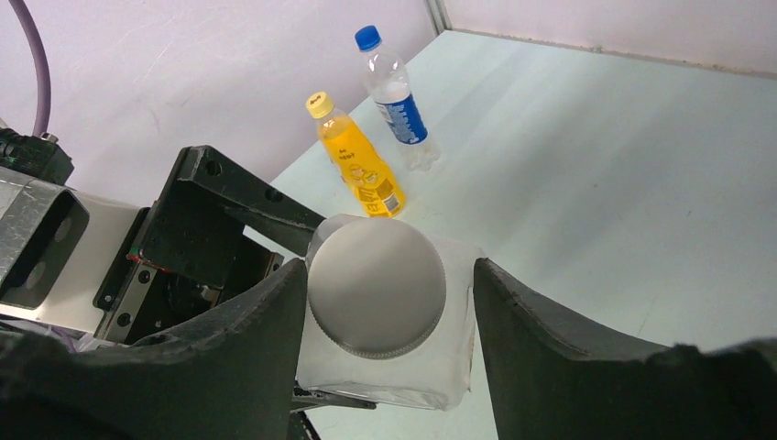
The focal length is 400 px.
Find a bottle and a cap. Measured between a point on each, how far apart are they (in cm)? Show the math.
Bottle: pixel (365, 171), depth ≈ 52.7 cm
Cap: pixel (367, 37), depth ≈ 49.3 cm
Difference in the image plane ≈ 16.5 cm
Depth difference = 52.7 - 49.3 = 3.4 cm
Straight-line distance = √(difference in the image plane² + depth difference²) = √(16.5² + 3.4²) = 16.8 cm
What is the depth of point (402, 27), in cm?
87.9
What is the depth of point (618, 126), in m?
0.543
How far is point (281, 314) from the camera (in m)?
0.113
